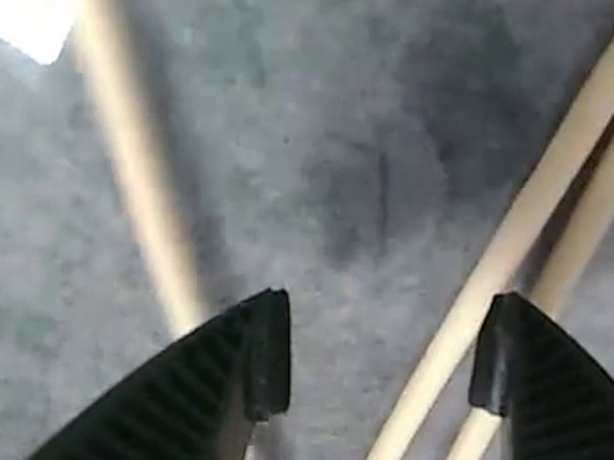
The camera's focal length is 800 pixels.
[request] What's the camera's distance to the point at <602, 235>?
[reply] 126 mm
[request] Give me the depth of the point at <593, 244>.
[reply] 127 mm
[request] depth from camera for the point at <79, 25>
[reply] 111 mm
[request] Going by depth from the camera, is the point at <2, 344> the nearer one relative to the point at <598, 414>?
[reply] no
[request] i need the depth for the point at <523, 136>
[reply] 117 mm
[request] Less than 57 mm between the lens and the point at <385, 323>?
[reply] no
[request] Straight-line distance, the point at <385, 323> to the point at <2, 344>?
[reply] 68 mm
